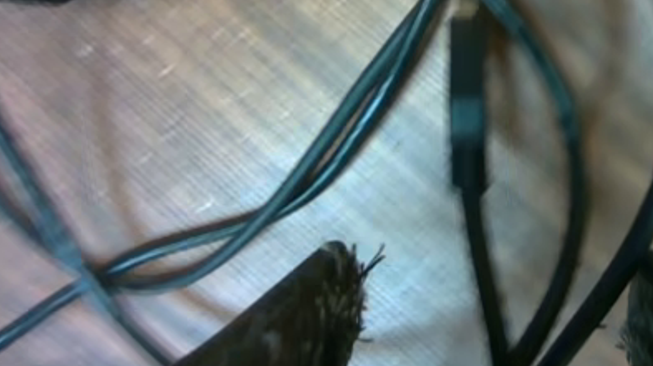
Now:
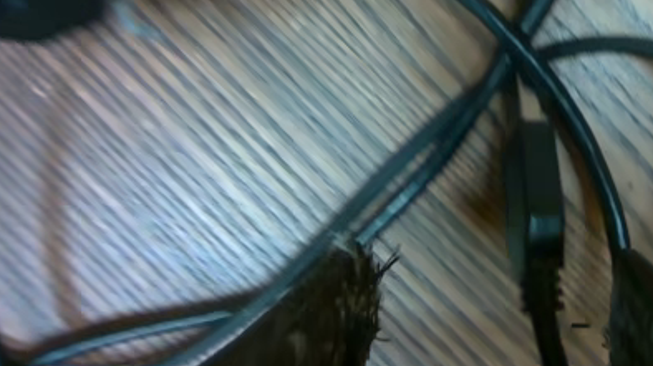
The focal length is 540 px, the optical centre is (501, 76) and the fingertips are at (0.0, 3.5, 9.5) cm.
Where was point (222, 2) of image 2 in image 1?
out of view
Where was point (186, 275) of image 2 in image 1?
[213, 196]
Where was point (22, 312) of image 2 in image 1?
[99, 233]
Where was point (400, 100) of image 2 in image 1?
[366, 21]
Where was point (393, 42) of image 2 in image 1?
out of view
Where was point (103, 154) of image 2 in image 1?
[137, 100]
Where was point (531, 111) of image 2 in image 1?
[463, 11]
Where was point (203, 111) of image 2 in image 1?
[207, 55]
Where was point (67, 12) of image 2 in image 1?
out of view
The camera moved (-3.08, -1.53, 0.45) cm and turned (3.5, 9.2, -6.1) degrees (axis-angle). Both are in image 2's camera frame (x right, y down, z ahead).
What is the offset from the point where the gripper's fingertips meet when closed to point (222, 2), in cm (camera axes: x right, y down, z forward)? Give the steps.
Same point in image 1: out of view, so can't triangulate
Estimated depth ≈ 12.4 cm
Right of the camera = (x − centre x) × depth ÷ focal length = (222 − 501) × 12.4 ÷ 540 = -6.4 cm
Down from the camera = (y − centre y) × depth ÷ focal length = (2 − 76) × 12.4 ÷ 540 = -1.7 cm
Offset = (right, down, depth) − fingertips = (-6.4, -1.7, 12.4) − (0.0, 3.5, 9.5) = (-6.4, -5.2, 2.9) cm
Between the fingers? no
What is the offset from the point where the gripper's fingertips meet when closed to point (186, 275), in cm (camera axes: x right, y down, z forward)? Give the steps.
Same point in image 1: (213, 196)
Lens distortion: small
Without the rotation = (213, 196) rotated by (-3.5, -9.2, 6.1) degrees = (69, 206)
Disparity in x = 69 − 186 = -117 px
Pixels from centre = 69 − 501 = -432 px
Depth = (focal length × move right − pixels from centre × move ahead) ÷ disparity = (540 × (-3.08) − (-432) × 0.45) ÷ (-117) = (-1663.2 − (-194.4)) ÷ (-117) = -1468.8 ÷ (-117) = 12.6 cm
Right of the camera = (x − centre x) × depth ÷ focal length = (186 − 501) × 12.6 ÷ 540 = -7.3 cm
Down from the camera = (y − centre y) × depth ÷ focal length = (275 − 76) × 12.6 ÷ 540 = 4.6 cm
Offset = (right, down, depth) − fingertips = (-7.3, 4.6, 12.6) − (0.0, 3.5, 9.5) = (-7.3, 1.1, 3.1) cm
Between the fingers? no
